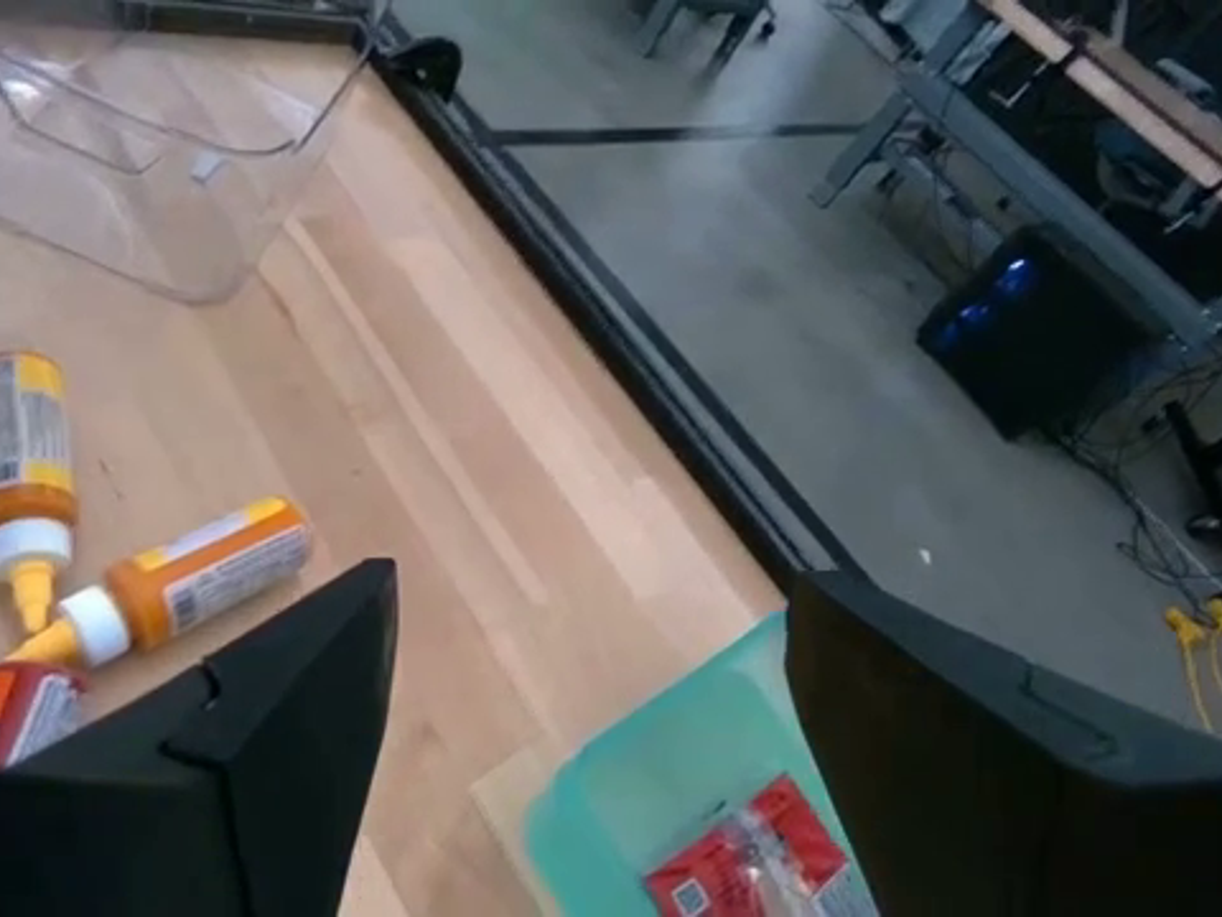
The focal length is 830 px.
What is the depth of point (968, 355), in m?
2.600
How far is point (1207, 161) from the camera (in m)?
2.220
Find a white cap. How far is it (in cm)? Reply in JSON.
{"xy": [29, 538], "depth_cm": 30.3}
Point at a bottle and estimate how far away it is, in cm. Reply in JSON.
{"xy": [194, 576], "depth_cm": 31.7}
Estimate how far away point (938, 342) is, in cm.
265.8
